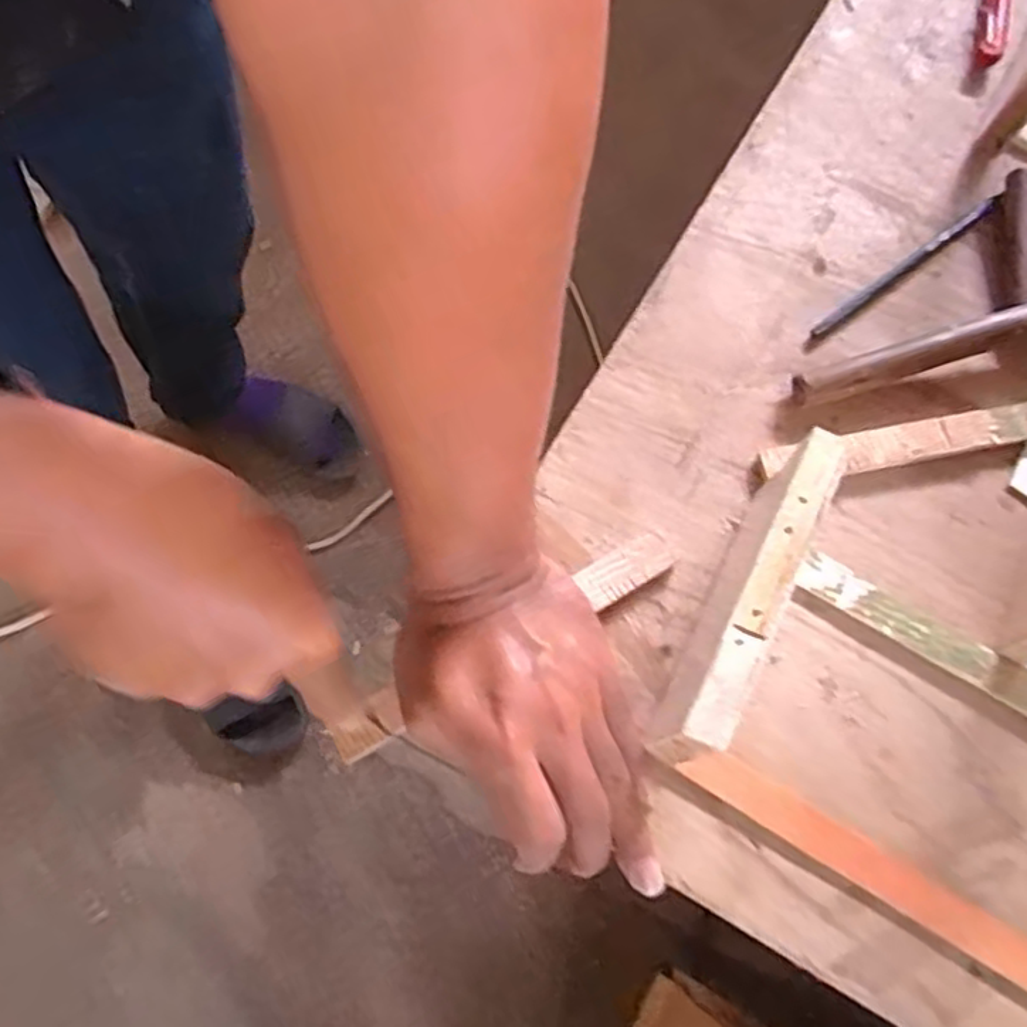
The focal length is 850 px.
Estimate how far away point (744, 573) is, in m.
0.38
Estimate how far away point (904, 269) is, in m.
0.50
